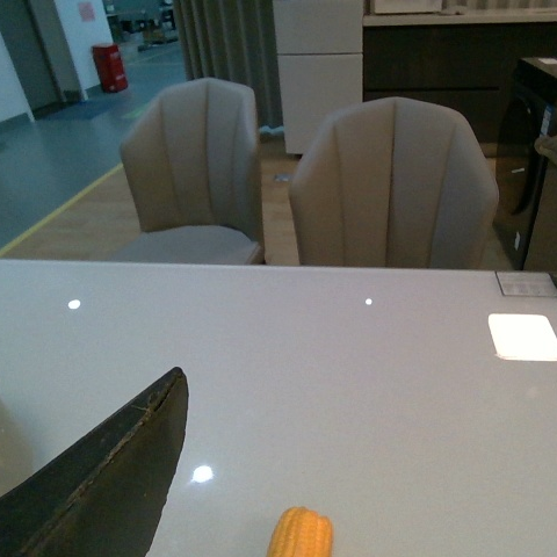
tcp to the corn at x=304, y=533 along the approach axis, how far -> About 14.0 cm
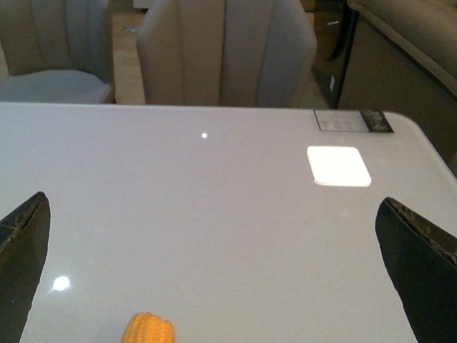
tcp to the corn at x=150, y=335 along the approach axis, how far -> About 13.9 cm
